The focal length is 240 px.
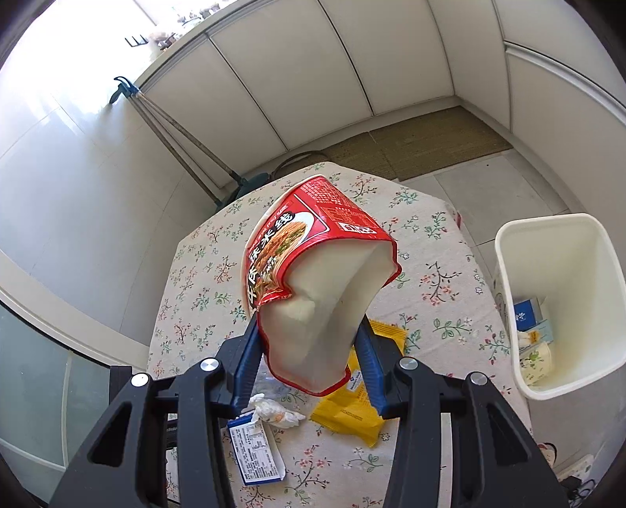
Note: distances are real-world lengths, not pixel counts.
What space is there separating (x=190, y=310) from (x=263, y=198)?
0.273 m

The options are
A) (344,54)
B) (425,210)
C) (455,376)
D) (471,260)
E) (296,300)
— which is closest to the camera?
(296,300)

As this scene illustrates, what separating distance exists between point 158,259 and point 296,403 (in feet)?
2.200

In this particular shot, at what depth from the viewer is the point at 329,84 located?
2.512 ft

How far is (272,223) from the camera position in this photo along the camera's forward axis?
127 mm

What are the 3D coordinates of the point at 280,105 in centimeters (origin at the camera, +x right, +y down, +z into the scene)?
(-12.7, -58.7, 82.4)

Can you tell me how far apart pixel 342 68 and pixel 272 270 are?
941mm

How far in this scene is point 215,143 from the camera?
36.27 inches

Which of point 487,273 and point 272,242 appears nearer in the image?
point 272,242

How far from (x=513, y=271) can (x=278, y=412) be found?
1.261ft

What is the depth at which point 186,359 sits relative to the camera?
1.187 ft

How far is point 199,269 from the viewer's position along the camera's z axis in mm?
478

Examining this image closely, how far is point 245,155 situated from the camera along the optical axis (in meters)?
0.994

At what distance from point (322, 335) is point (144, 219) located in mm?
811

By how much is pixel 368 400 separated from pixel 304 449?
98mm

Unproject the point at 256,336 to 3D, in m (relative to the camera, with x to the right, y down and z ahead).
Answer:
(-0.025, 0.037, 0.102)

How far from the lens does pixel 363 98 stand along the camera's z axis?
81.7 centimetres

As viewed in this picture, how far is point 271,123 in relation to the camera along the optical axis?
88.6 cm

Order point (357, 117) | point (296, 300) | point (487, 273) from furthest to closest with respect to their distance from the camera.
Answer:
point (357, 117)
point (487, 273)
point (296, 300)

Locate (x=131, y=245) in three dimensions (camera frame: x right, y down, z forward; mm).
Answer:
(-556, -29, 594)

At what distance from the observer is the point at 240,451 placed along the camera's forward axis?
21.5cm

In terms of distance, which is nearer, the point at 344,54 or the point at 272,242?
the point at 272,242

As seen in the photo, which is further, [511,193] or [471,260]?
[511,193]
